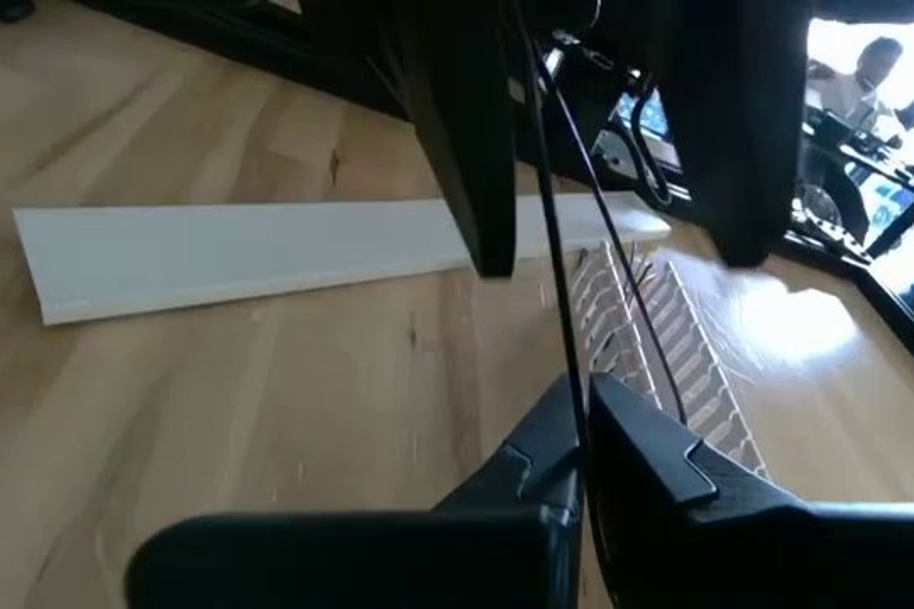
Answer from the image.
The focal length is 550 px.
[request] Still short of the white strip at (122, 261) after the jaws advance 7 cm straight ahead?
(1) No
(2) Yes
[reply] 2
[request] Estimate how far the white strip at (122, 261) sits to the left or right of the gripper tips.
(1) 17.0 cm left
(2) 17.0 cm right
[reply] 1
